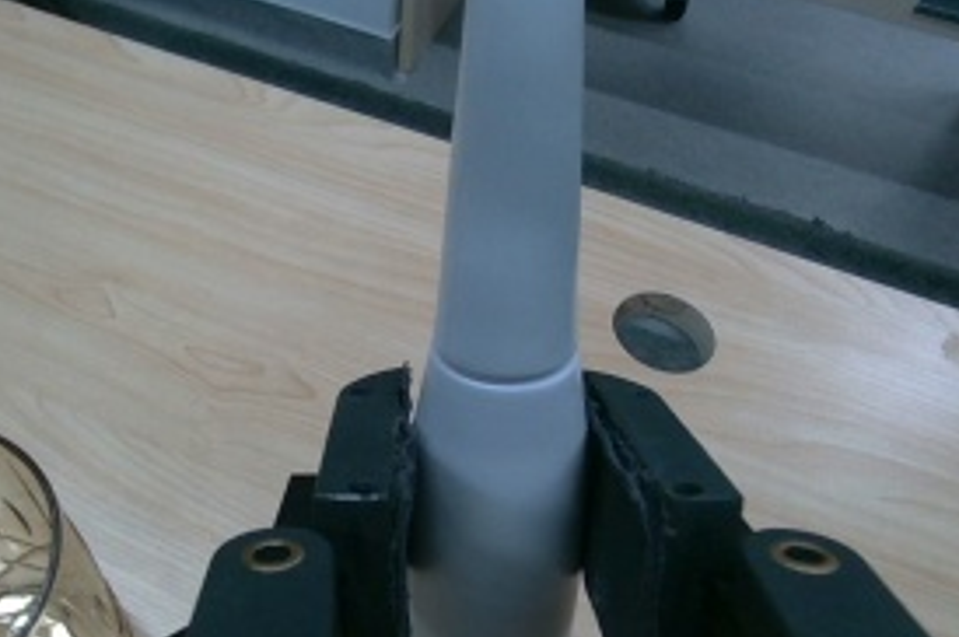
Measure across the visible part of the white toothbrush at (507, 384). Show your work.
True span ~ 1.8 cm
Endpoints: (422, 383), (583, 386)
Span in the image = sqrt((583 - 422)**2 + (386 - 383)**2) = 161 px
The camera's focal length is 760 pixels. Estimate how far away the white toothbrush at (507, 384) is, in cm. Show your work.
Depth = focal length * true span / span in the image = 760 * 1.8 / 161 = 8.5 cm
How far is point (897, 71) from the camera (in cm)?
159.1
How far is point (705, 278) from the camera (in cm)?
38.5
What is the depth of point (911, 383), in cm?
35.8
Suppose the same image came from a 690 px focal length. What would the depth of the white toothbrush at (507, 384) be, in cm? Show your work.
Depth = focal length * true span / span in the image = 690 * 1.8 / 161 = 7.7 cm
